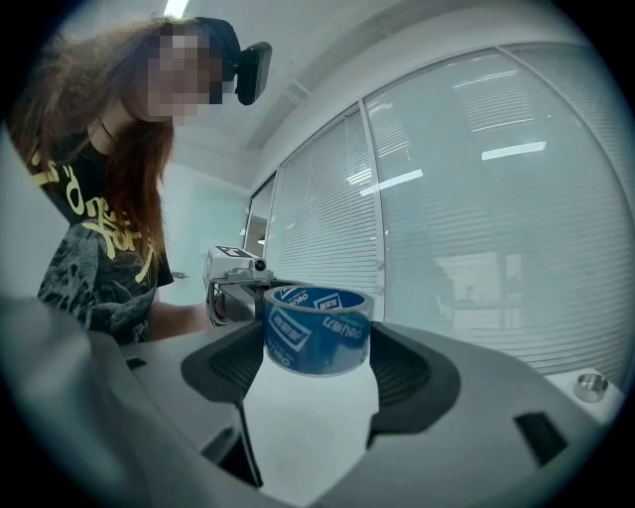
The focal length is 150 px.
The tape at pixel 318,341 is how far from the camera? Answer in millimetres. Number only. 79
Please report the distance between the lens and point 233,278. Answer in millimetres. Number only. 188
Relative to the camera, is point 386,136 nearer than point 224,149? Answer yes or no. Yes.
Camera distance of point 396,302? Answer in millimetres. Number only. 510
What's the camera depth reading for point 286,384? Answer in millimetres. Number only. 329
